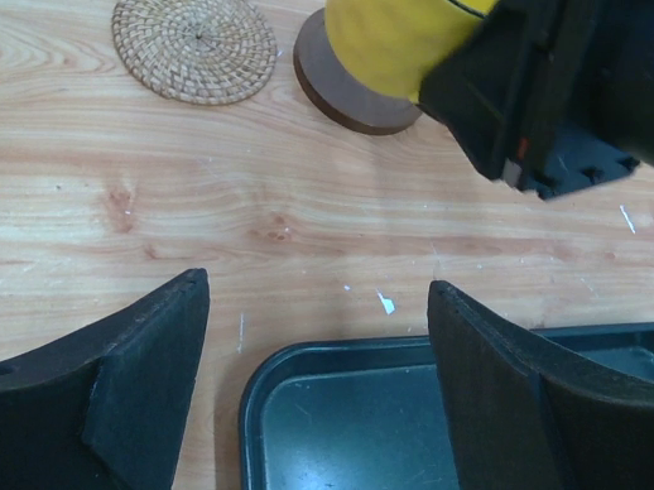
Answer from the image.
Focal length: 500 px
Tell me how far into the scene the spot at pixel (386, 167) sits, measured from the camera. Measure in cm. 34.8cm
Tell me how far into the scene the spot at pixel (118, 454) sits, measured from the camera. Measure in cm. 8.6cm
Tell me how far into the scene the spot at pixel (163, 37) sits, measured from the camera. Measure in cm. 31.1cm
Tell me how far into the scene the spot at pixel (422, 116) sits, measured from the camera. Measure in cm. 37.6cm
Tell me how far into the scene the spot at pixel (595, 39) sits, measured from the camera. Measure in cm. 13.5cm
